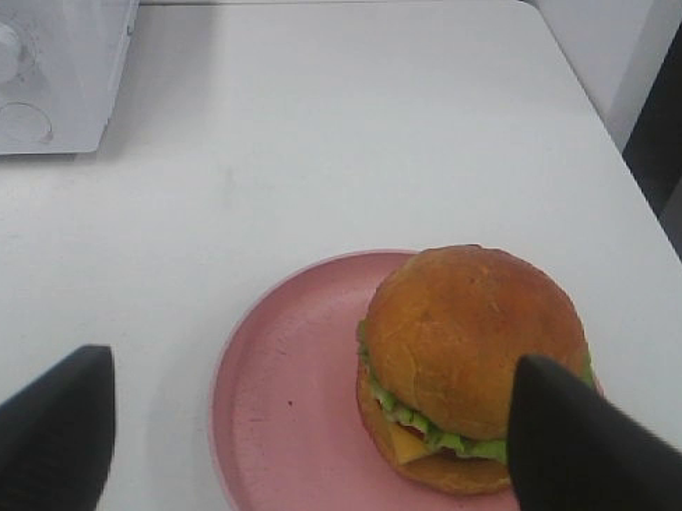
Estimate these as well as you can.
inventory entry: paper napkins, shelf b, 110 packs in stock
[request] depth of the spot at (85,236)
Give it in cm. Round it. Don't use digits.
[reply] Forty-seven centimetres
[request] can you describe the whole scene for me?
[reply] a burger with lettuce and cheese sits on a round pink plate on a white surface. part of a grey object with round features shows in the top left corner. two dark, blurry gripper fingers poke in near the bottom.
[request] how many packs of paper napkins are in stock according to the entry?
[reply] 110 packs
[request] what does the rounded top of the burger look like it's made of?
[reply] it looks like it's made of bread.
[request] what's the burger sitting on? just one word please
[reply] plate
